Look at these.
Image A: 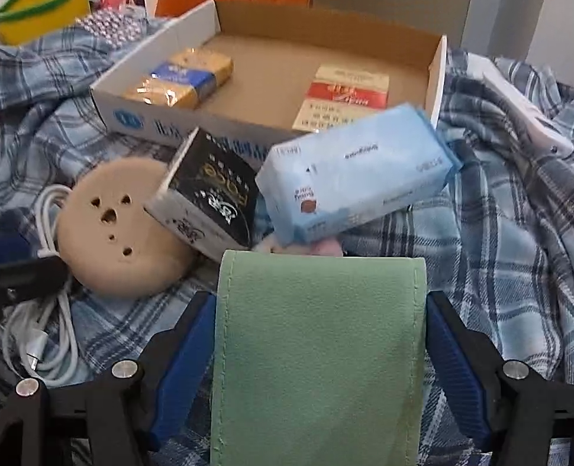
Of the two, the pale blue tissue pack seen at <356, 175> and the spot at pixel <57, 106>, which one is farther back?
The spot at pixel <57, 106>
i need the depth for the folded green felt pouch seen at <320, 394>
10.4 centimetres
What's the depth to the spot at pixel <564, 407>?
5.8 centimetres
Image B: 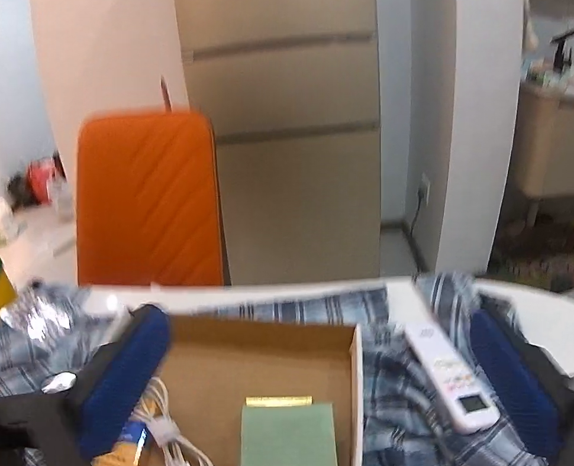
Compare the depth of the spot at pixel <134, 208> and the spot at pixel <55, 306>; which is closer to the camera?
The spot at pixel <55, 306>
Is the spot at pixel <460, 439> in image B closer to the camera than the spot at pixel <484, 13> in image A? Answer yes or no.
Yes
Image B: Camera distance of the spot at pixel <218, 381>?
32.1 centimetres
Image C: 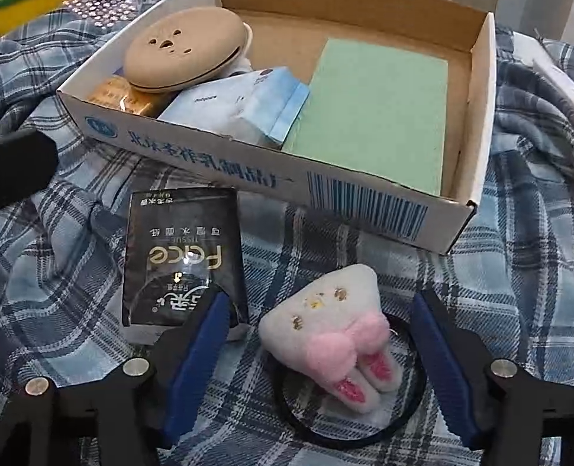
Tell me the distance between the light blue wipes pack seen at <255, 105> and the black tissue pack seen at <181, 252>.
6.8 centimetres
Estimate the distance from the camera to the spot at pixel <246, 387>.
12.8 centimetres
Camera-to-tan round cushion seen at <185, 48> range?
19.0 centimetres
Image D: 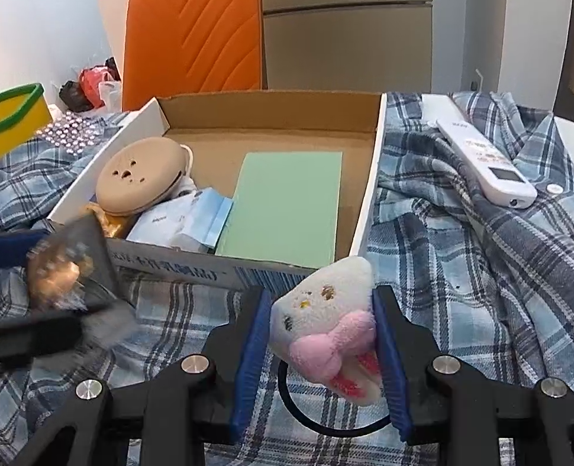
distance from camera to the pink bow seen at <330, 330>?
11.0 centimetres
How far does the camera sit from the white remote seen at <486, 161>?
22.8 centimetres
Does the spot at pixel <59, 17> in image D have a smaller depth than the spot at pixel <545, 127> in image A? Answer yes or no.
No
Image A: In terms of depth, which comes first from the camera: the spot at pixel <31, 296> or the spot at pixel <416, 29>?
The spot at pixel <31, 296>
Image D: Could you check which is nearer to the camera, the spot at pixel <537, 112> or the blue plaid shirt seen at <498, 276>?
The blue plaid shirt seen at <498, 276>
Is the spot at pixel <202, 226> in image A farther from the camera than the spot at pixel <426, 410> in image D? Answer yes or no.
Yes
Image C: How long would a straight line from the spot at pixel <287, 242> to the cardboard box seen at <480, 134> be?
9.7 centimetres
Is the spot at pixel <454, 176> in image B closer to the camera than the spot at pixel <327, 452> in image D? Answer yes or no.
No
